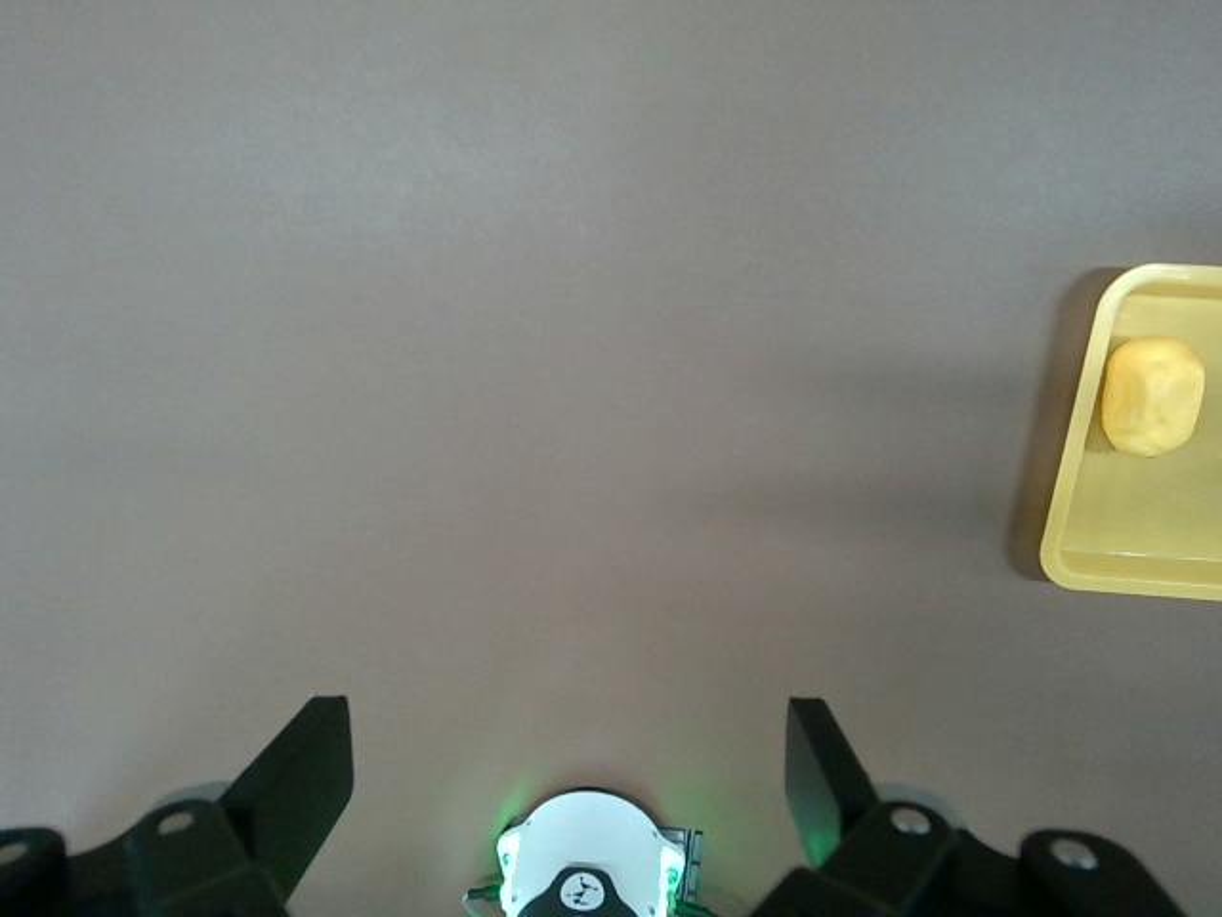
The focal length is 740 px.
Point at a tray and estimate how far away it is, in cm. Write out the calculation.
Position in the image: (1135, 524)
Edge pixels: (1131, 270), (1131, 593)
Span in the image = 593 - 270 = 323 px
Physical span ≈ 26.3 cm
Distance = focal length · physical span / span in the image = 740 · 26.3 / 323 = 60.3 cm
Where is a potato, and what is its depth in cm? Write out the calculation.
Position in the image: (1156, 373)
Edge pixels: (1153, 339), (1153, 455)
Span in the image = 455 - 339 = 116 px
Physical span ≈ 8.8 cm
Distance = focal length · physical span / span in the image = 740 · 8.8 / 116 = 56.1 cm
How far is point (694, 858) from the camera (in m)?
0.734
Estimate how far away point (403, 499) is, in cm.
65.5
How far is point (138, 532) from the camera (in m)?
0.685
